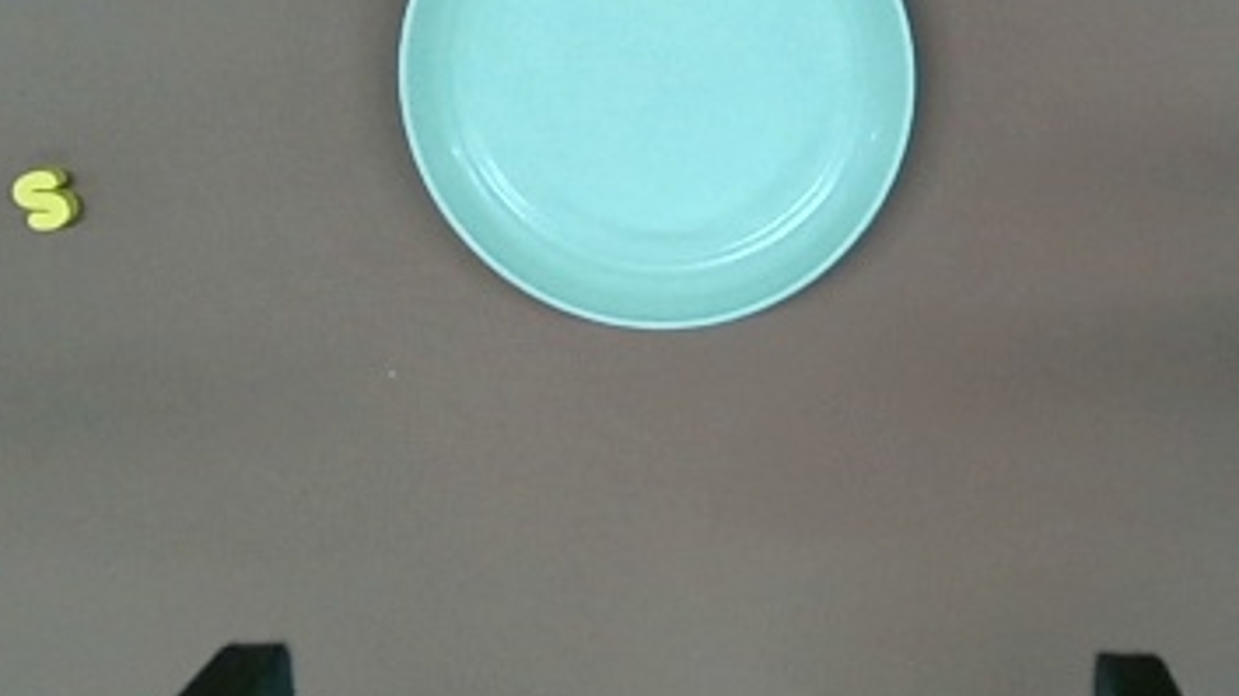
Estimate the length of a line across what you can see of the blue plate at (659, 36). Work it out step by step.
Real span ≈ 19.8 cm
Edge pixels: (400, 75), (911, 75)
Apparent span = 911 − 400 = 511 px
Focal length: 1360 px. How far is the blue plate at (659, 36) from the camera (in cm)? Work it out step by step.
Distance = focal length × real span ÷ apparent span = 1360 × 19.8 ÷ 511 = 52.7 cm
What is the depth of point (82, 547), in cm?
60.1
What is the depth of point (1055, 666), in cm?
62.7
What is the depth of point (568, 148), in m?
0.548
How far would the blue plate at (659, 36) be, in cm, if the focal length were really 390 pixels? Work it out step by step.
Distance = focal length × real span ÷ apparent span = 390 × 19.8 ÷ 511 = 15.1 cm
